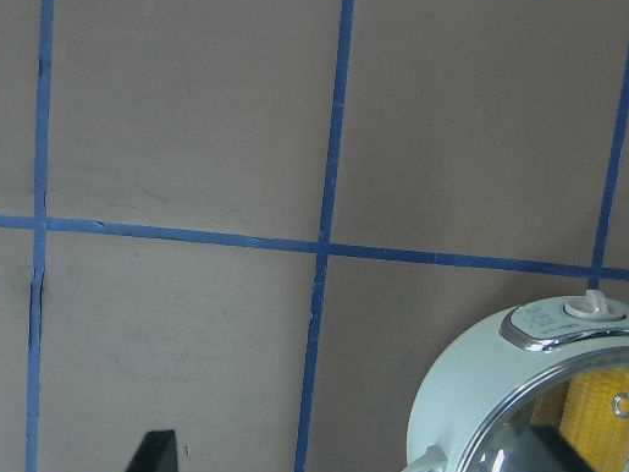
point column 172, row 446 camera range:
14.0cm
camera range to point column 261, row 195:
47.7cm
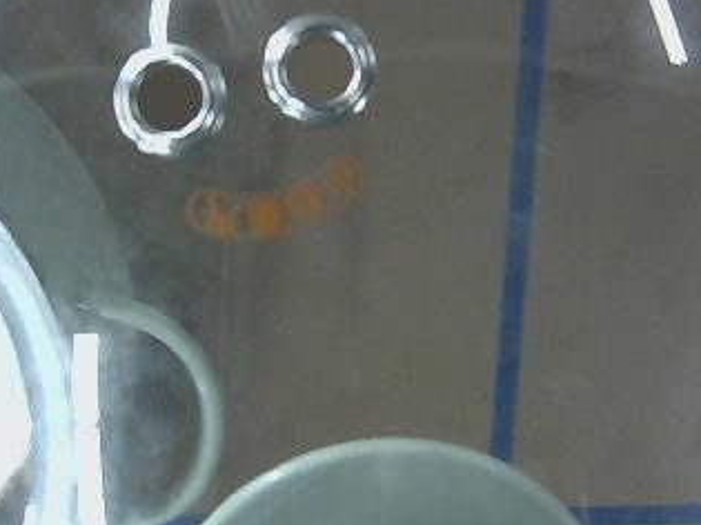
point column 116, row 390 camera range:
24.9cm
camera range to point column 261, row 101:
21.9cm
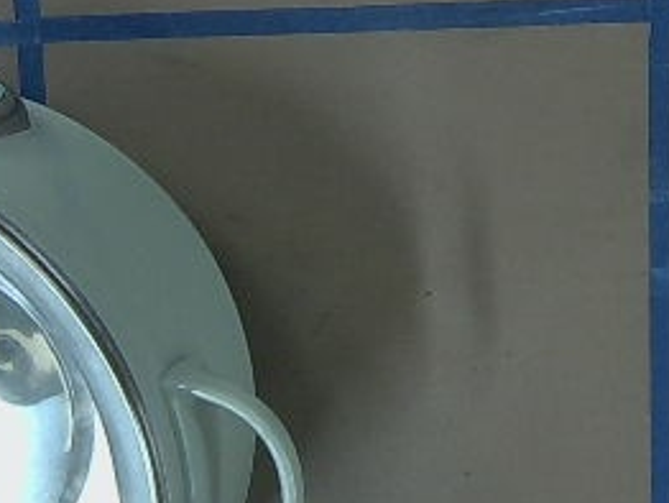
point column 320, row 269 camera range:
47.0cm
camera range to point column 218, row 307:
43.2cm
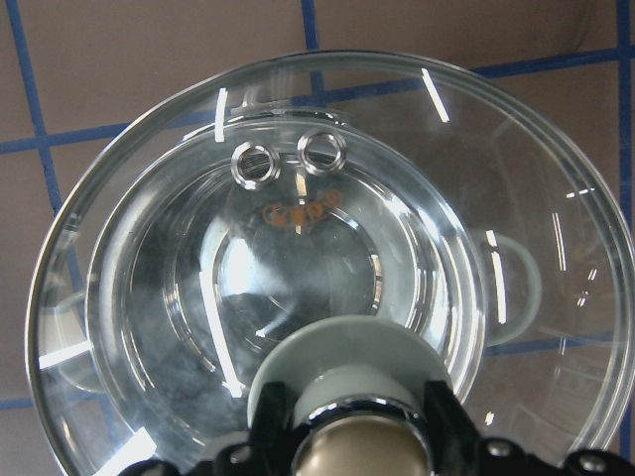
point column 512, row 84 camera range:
36.5cm
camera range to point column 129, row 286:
21.1cm
